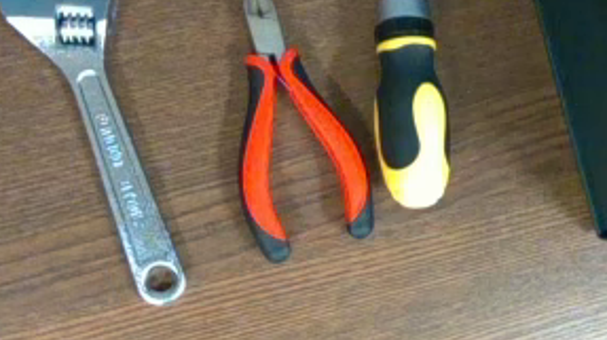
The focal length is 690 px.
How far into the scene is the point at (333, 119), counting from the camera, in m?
0.28 meters, roughly.

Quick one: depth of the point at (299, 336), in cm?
I'd estimate 29 centimeters.

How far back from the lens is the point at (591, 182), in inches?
I'd estimate 12 inches.

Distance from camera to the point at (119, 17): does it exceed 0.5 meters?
Nope

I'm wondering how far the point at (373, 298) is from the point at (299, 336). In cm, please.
It comes to 3 centimeters.

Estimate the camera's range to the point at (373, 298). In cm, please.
About 29 centimeters.

